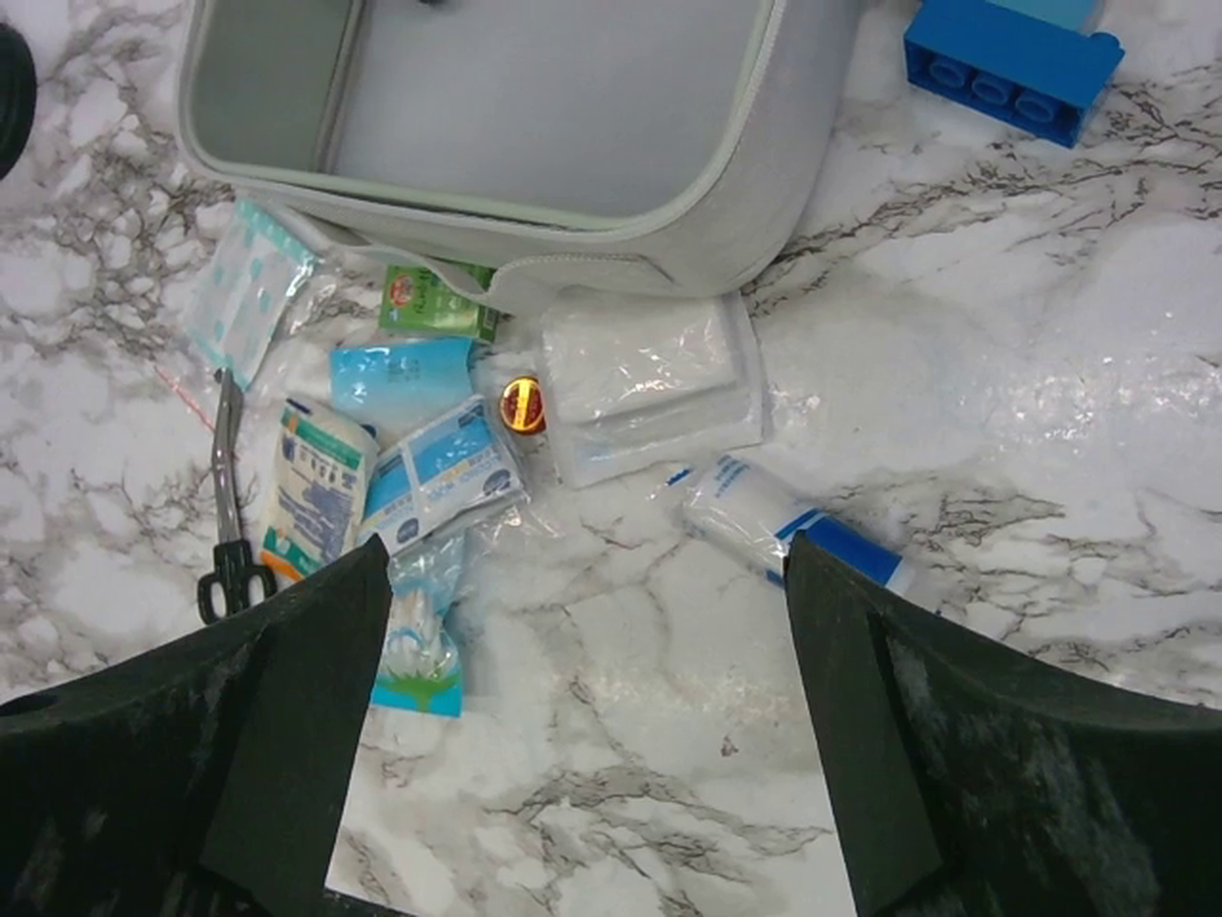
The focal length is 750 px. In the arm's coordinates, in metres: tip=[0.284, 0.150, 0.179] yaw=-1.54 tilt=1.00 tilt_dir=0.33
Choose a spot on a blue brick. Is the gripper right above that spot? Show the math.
Blue brick: pixel (1020, 67)
Spot straight below the gripper: (756, 538)
Offset right in the image ≈ 0.091 m
Offset up in the image ≈ 0.149 m
Image right, in the arm's axes = (cos(yaw), sin(yaw)) = (cos(-1.54), sin(-1.54)) = (0.031, -1.000)
Image up, in the arm's axes = (-sin(yaw), cos(yaw)) = (1.000, 0.031)
Move = offset right · image right + offset up · image up = 0.091 · (0.031, -1.000) + 0.149 · (1.000, 0.031) = (0.152, -0.086) m
Goal = tip + move = (0.284, 0.150) + (0.152, -0.086) = (0.436, 0.064) m
Length of the move = √(0.152² + (-0.086)²) = 0.175 m
Lined up (within 0.02 m)? 0.175 ≥ 0.02, so no
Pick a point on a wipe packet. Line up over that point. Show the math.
Wipe packet: pixel (260, 268)
Spot straight below the gripper: (756, 538)
Offset right in the image ≈ -0.273 m
Offset up in the image ≈ 0.143 m
Image right, in the arm's axes = (cos(yaw), sin(yaw)) = (cos(-1.54), sin(-1.54)) = (0.031, -1.000)
Image up, in the arm's axes = (-sin(yaw), cos(yaw)) = (1.000, 0.031)
Move = offset right · image right + offset up · image up = -0.273 · (0.031, -1.000) + 0.143 · (1.000, 0.031) = (0.135, 0.277) m
Goal = tip + move = (0.284, 0.150) + (0.135, 0.277) = (0.419, 0.427) m
Length of the move = √(0.135² + 0.277²) = 0.308 m
Already lined up (within 0.02 m)? 0.308 ≥ 0.02, so no
